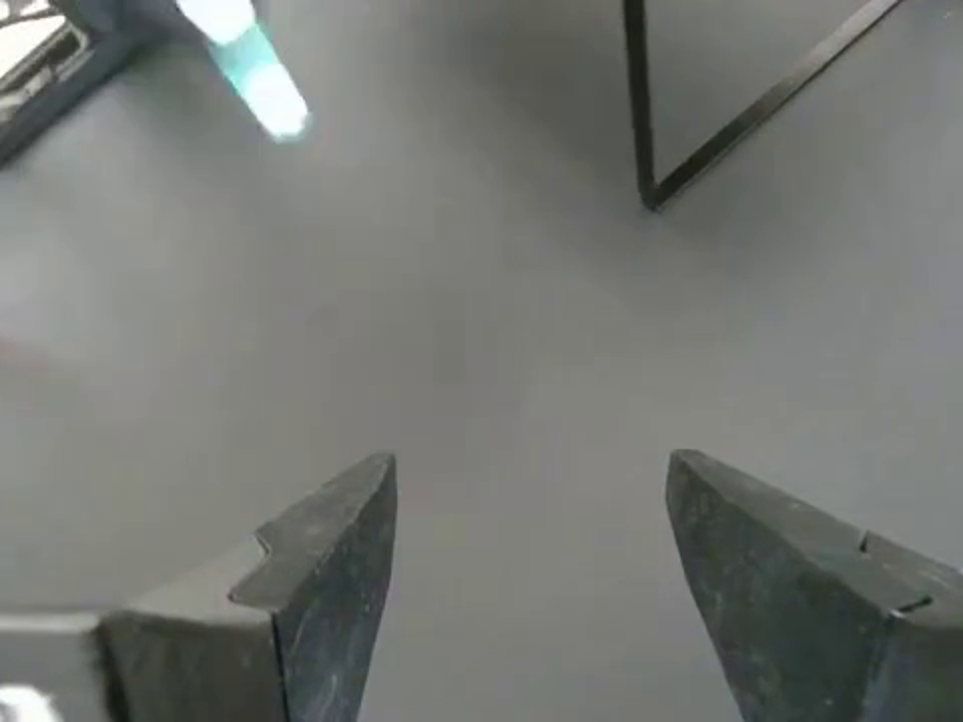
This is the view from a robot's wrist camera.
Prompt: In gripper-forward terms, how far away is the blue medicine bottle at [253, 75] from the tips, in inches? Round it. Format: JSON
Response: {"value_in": 7}

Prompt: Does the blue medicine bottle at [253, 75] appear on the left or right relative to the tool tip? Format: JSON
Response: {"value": "left"}

